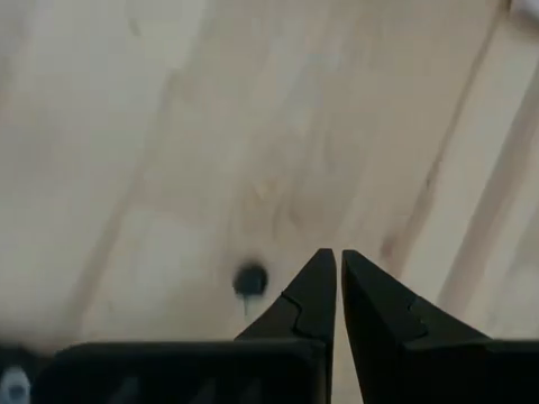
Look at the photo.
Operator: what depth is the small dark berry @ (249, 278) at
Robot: The depth is 25.4 cm.
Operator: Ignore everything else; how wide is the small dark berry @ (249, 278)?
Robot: My estimate is 2.6 cm.
